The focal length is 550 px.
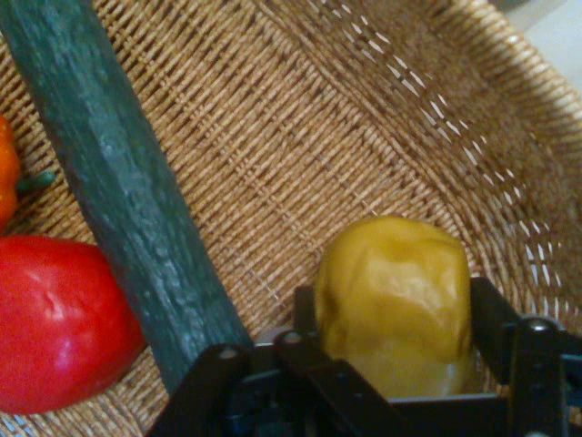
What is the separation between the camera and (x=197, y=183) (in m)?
0.245

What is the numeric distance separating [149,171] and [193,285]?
4.7 cm

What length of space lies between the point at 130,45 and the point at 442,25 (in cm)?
14.2

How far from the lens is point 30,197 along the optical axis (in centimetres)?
26.0

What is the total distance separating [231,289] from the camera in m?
0.245

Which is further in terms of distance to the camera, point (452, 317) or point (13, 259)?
point (13, 259)

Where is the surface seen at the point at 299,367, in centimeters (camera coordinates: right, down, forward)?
(0.2, 3.3, 12.3)

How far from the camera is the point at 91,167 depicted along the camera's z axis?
0.207m

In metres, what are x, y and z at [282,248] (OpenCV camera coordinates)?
(-0.004, 0.013, 0.239)

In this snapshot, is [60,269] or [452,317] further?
[60,269]

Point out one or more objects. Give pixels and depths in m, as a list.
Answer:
- orange-red tomato (8, 187): 0.223 m
- round red tomato (59, 323): 0.200 m
- long dark green cucumber (118, 209): 0.204 m
- yellow bell pepper (395, 300): 0.169 m

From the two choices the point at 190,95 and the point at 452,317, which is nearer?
the point at 452,317

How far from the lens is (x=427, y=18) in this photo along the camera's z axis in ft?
0.555

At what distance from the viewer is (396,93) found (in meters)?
0.216

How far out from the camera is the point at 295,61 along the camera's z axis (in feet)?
0.758

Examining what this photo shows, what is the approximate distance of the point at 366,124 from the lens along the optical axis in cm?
22.7

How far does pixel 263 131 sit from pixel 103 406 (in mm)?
150

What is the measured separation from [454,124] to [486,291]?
0.069m
